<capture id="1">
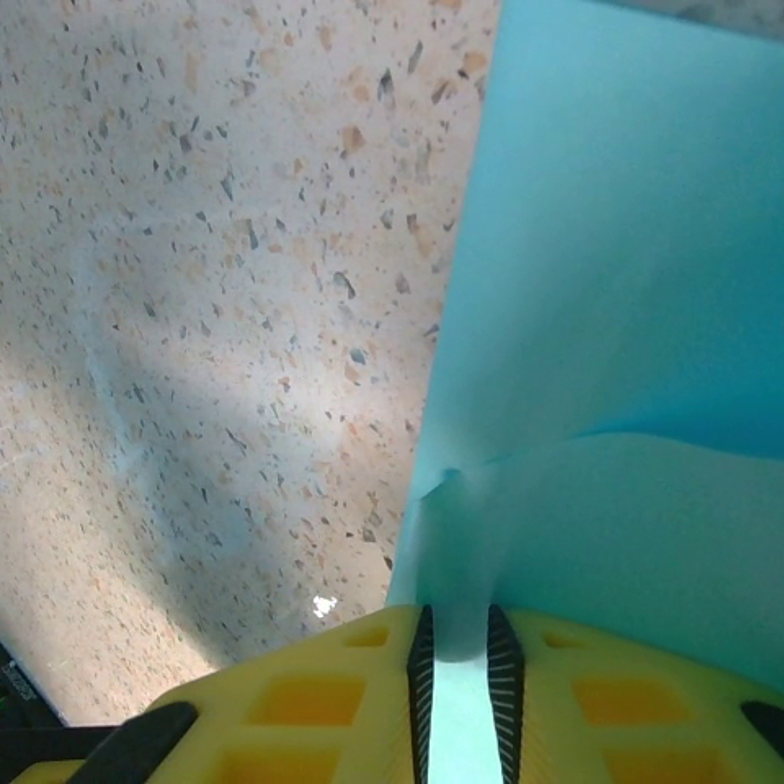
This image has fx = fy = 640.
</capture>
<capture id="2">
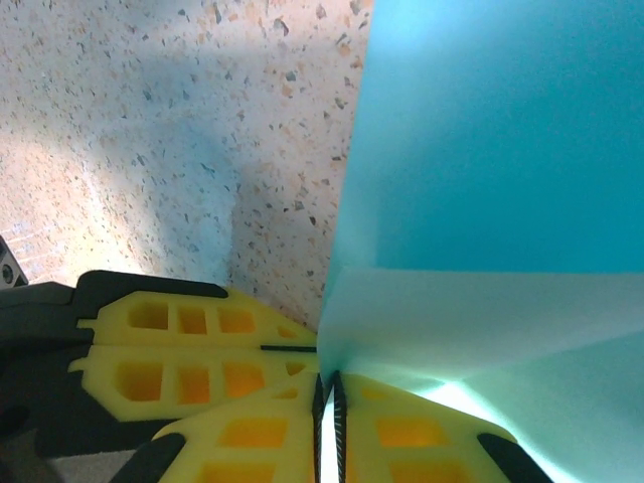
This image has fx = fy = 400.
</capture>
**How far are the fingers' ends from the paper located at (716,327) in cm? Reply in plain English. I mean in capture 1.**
Straight-line range from the fingertips to the paper located at (716,327): 5.9 cm.

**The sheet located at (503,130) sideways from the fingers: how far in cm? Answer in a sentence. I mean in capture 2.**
The arm's lateral step to align the jaws with the sheet located at (503,130) is 2.9 cm right.

